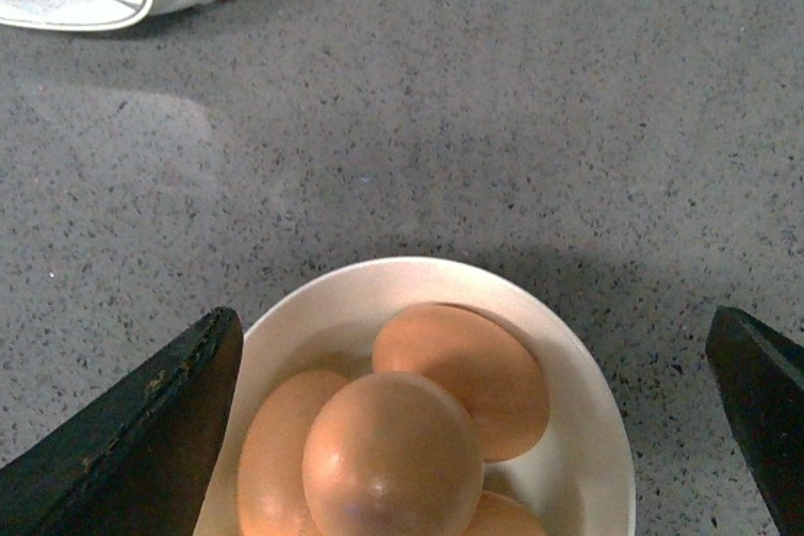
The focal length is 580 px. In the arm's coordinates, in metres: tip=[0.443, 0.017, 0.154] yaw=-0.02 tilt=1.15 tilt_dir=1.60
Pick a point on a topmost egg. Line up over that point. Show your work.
Topmost egg: pixel (389, 456)
Where the gripper would land: (468, 398)
Gap right in the image ~ -0.017 m
Gap up in the image ~ -0.014 m
Image right, in the arm's axes = (cos(yaw), sin(yaw)) = (cos(-0.02), sin(-0.02)) = (1.000, -0.020)
Image up, in the arm's axes = (-sin(yaw), cos(yaw)) = (0.020, 1.000)
Move = gap right * image right + gap up * image up = -0.017 * (1.000, -0.020) + (-0.014) * (0.020, 1.000) = (-0.017, -0.014) m
Goal = tip + move = (0.443, 0.017) + (-0.017, -0.014) = (0.426, 0.003) m
Length of the move = sqrt((-0.017)**2 + (-0.014)**2) = 0.022 m
Lined up to begin with (within 0.02 m)? 0.022 >= 0.02, so no
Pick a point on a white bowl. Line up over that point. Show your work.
White bowl: pixel (589, 391)
Where the gripper would land: (468, 398)
Gap right in the image ~ 0.033 m
Gap up in the image ~ 0.009 m
Image right, in the arm's axes = (cos(yaw), sin(yaw)) = (cos(-0.02), sin(-0.02)) = (1.000, -0.020)
Image up, in the arm's axes = (-sin(yaw), cos(yaw)) = (0.020, 1.000)
Move = gap right * image right + gap up * image up = 0.033 * (1.000, -0.020) + 0.009 * (0.020, 1.000) = (0.033, 0.008) m
Goal = tip + move = (0.443, 0.017) + (0.033, 0.008) = (0.476, 0.025) m
Length of the move = sqrt(0.033**2 + 0.008**2) = 0.034 m
Lined up to begin with (within 0.02 m)? 0.034 >= 0.02, so no
